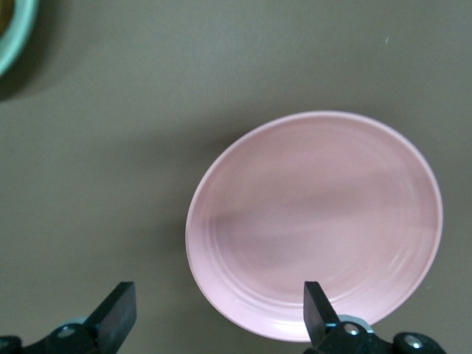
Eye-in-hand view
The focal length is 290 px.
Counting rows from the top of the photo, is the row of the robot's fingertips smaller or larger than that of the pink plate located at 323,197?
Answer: larger
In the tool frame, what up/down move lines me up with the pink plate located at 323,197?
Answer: up: 4 centimetres
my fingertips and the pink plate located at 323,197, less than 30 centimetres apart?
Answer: yep
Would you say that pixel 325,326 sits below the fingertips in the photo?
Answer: yep
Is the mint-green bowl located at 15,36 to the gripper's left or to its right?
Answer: left
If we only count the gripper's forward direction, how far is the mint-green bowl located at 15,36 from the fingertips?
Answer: around 4 centimetres
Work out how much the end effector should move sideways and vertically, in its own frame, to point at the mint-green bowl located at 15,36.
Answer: left: 14 centimetres, up: 15 centimetres
